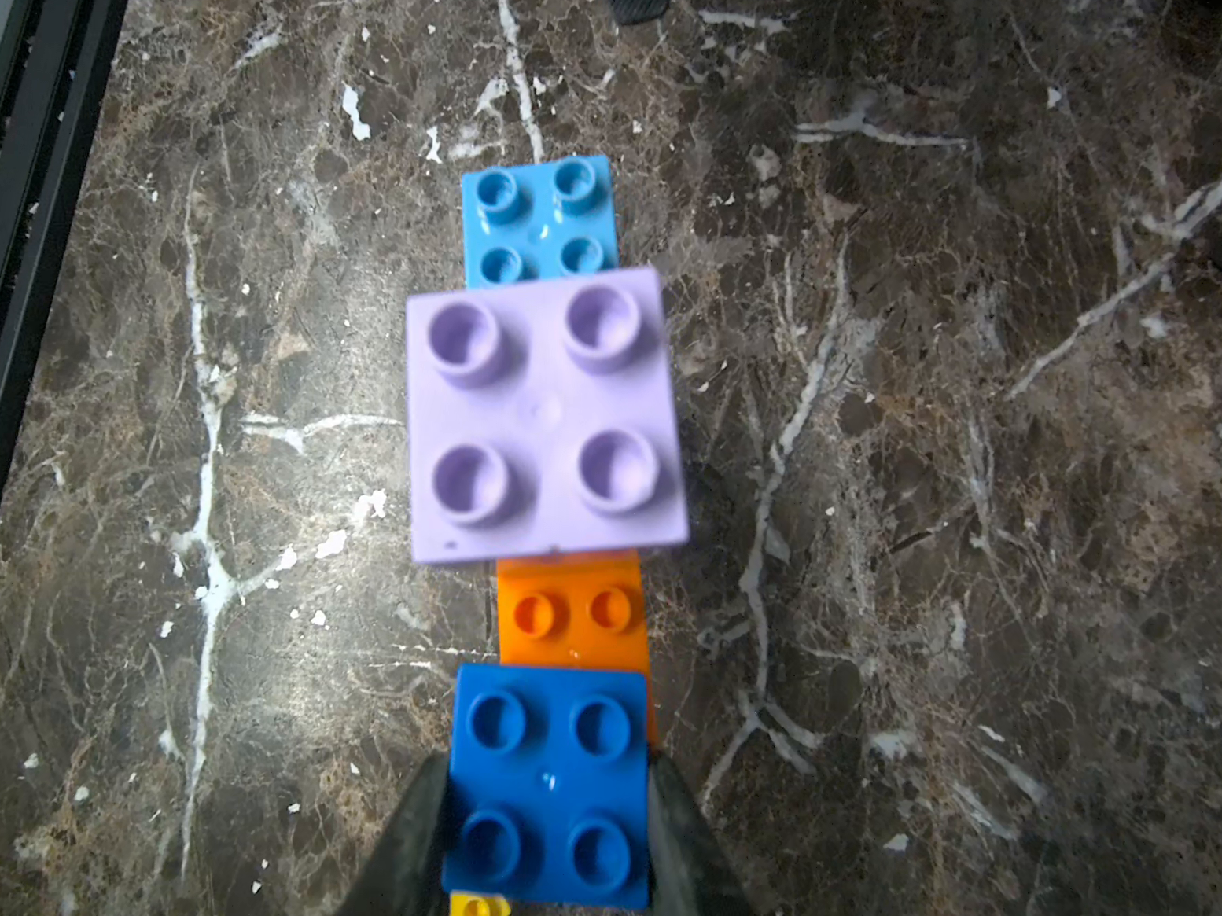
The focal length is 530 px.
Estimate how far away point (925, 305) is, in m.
0.217
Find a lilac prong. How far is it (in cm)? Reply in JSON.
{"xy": [543, 409], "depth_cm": 6.1}
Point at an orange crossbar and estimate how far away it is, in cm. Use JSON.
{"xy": [568, 610], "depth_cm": 10.0}
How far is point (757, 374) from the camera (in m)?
0.218
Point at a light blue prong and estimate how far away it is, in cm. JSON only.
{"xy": [539, 214], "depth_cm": 10.8}
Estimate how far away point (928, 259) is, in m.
0.220
